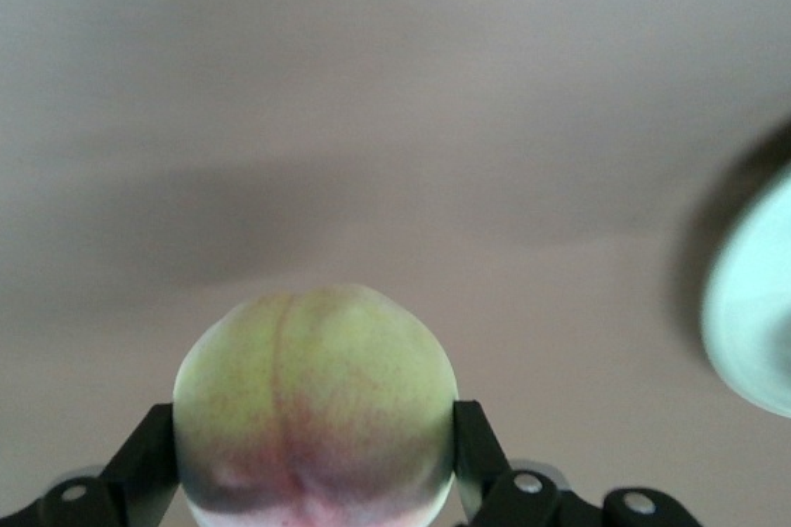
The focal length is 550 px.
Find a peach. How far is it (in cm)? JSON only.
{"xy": [314, 399], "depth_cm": 12.5}
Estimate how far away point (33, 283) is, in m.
0.342
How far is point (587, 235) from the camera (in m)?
0.304
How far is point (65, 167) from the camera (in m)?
0.300
